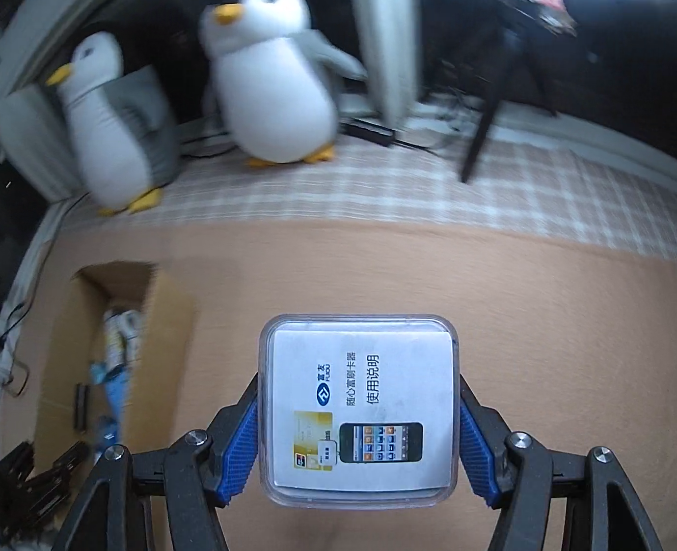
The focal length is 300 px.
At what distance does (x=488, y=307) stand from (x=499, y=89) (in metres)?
0.191

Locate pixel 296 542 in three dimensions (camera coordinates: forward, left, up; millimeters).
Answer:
(154, 35, -190)

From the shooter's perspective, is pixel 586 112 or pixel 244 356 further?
pixel 586 112

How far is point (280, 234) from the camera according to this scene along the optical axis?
284 millimetres

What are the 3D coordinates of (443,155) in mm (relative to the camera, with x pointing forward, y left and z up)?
(300, -112, 133)

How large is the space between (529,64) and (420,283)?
1.041 ft

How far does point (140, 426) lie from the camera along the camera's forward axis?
167 millimetres

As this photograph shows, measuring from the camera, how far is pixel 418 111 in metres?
0.329

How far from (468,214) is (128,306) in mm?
365

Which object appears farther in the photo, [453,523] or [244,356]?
[244,356]

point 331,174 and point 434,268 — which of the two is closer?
point 434,268

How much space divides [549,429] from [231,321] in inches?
10.60

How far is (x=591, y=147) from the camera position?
27.6cm

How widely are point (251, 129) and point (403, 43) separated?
184 millimetres

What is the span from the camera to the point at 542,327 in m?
0.195

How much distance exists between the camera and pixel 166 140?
347 millimetres

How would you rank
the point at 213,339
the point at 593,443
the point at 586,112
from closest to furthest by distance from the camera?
the point at 593,443
the point at 213,339
the point at 586,112

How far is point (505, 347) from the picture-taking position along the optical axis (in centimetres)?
19.5

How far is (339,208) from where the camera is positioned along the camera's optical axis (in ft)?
0.945

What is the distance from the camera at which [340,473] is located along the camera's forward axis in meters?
0.085

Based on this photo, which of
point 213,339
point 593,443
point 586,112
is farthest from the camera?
point 586,112

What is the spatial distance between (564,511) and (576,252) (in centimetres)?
22.4

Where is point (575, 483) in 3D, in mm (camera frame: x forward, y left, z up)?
(49, -65, -56)
